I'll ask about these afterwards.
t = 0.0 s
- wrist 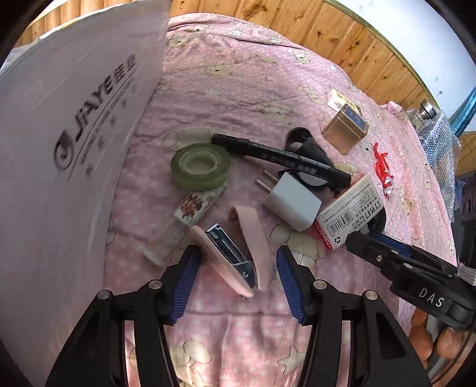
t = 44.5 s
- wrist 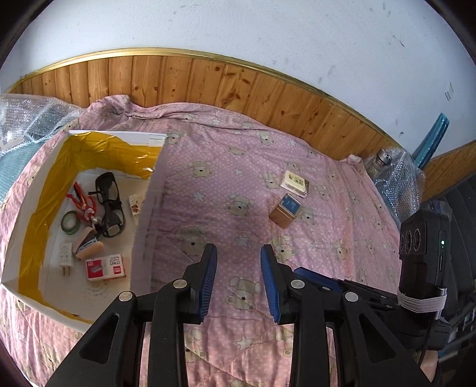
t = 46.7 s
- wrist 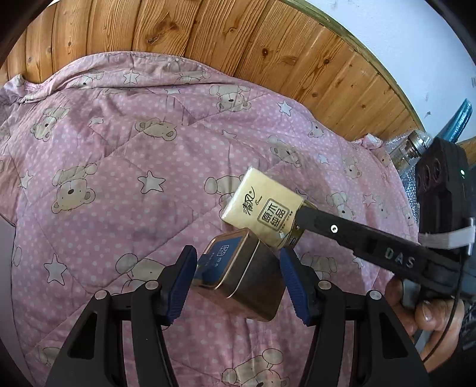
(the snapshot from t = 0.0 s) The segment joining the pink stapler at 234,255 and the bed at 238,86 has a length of 226 mm.
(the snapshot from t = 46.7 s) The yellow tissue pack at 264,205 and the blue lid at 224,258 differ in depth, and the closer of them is the blue lid.
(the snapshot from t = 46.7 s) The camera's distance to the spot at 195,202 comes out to 172 mm.
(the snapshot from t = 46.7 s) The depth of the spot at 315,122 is 328 mm.
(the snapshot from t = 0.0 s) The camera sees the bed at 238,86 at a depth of 223 mm.
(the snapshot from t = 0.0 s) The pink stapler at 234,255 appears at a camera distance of 111 mm.
